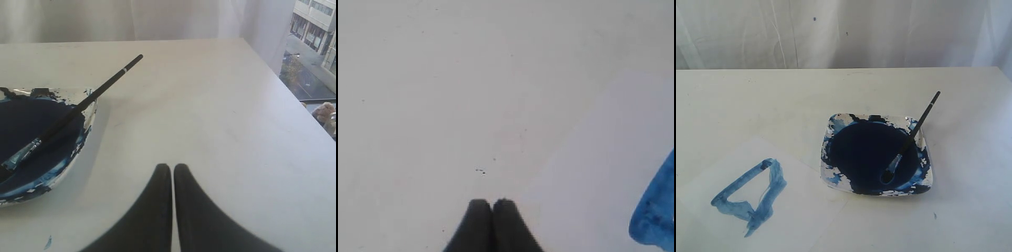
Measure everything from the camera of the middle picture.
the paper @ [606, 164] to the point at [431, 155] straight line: 14.3 cm.
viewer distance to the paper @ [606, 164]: 32.4 cm.
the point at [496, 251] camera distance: 9.0 cm.
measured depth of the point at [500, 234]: 9.5 cm.
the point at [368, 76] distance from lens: 46.1 cm.
